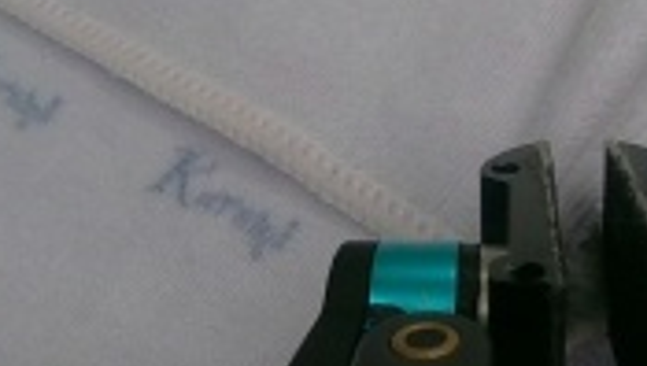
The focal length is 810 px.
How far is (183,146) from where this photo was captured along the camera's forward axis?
142 mm

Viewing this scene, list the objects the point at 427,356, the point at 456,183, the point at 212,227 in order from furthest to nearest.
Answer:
the point at 212,227
the point at 456,183
the point at 427,356

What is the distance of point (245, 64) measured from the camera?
147 millimetres

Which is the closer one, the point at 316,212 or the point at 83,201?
the point at 316,212

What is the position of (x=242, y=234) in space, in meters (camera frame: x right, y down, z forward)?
(-0.012, 0.008, 0.131)

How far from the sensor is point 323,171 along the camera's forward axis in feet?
0.431

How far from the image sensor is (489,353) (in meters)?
0.066

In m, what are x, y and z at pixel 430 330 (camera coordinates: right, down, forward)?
(0.009, 0.013, 0.070)

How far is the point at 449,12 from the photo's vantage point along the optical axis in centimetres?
14.1

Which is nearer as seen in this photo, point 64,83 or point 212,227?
point 212,227

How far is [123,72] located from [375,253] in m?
0.081

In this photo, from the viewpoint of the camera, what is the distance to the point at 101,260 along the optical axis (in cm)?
13.5

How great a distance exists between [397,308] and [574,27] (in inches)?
2.92

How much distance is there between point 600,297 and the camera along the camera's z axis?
0.095 meters

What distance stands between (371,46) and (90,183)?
52 millimetres

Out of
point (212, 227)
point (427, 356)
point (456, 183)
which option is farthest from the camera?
point (212, 227)

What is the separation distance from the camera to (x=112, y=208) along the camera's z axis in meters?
0.139

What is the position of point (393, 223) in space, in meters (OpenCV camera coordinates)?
(0.010, 0.006, 0.109)

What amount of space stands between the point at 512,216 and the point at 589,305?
0.021 meters

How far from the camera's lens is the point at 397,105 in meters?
0.136

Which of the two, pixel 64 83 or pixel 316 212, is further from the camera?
pixel 64 83

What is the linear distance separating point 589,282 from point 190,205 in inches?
2.63
